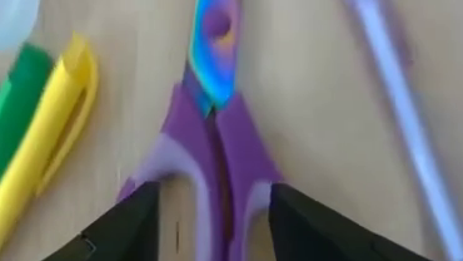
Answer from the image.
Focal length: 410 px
> Sliding the yellow pen located at [31, 156] away from the purple-handled scissors located at [213, 138]? Push it left or right, as the camera sees it?
Left.
> Which direction should a lid resting on the purple-handled scissors located at [213, 138] be shifted in the image to cover the yellow pen located at [31, 156] instead, right or left?
Left.
